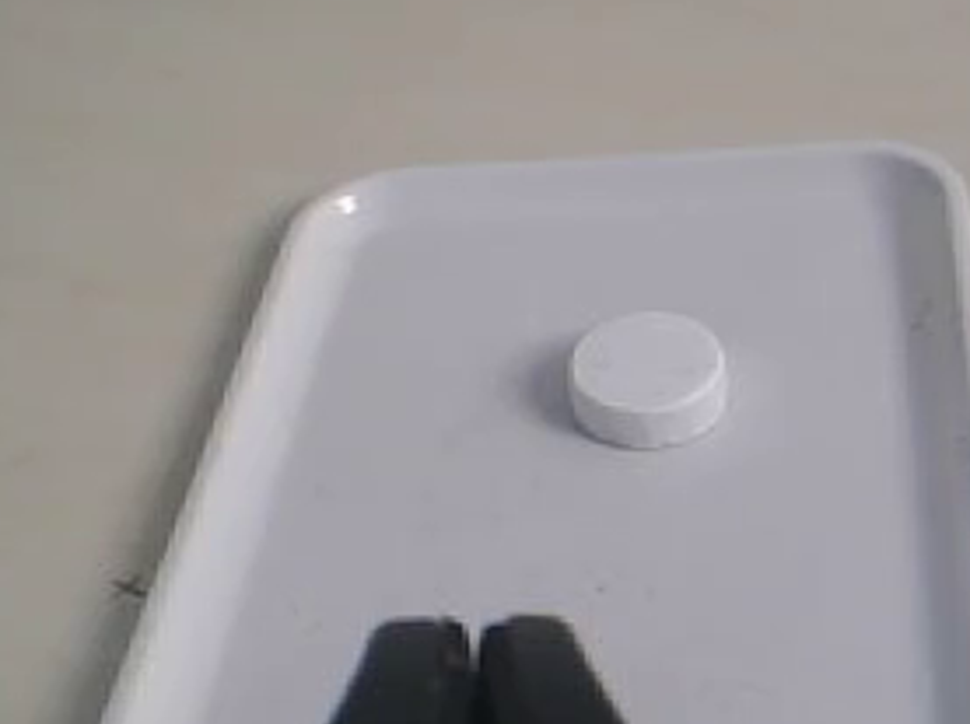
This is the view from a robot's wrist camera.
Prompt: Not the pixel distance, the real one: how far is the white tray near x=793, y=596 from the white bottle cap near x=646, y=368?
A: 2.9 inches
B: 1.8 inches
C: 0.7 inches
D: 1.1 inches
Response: A

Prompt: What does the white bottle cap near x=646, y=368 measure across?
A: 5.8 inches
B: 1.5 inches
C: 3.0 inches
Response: B

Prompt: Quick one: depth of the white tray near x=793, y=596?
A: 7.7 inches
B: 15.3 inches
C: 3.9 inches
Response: B

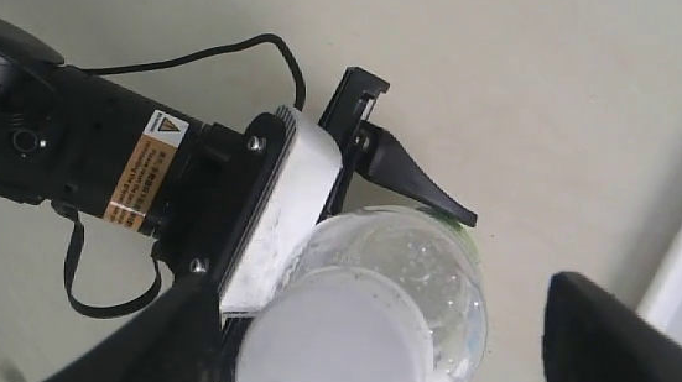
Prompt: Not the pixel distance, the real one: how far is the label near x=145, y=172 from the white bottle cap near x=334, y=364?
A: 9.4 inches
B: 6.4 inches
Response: B

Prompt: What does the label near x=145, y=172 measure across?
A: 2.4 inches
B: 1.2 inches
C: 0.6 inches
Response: C

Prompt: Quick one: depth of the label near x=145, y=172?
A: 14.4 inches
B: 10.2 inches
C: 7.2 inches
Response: B

